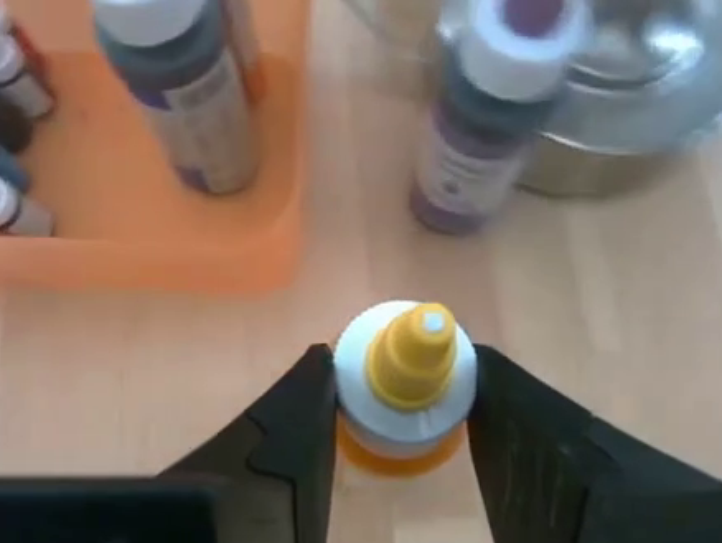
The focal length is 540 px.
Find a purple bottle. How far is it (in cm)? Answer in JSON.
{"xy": [523, 33], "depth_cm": 12.2}
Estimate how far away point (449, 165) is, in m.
0.168
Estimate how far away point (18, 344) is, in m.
0.197
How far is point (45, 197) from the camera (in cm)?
21.3
